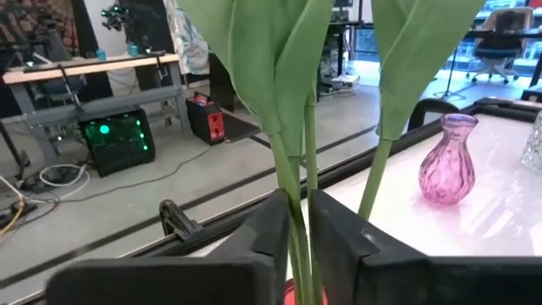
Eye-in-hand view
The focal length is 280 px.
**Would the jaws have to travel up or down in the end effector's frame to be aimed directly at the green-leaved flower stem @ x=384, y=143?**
up

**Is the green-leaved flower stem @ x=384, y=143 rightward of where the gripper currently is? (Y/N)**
Y.

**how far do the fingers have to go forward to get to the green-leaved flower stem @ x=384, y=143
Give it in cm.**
0.6

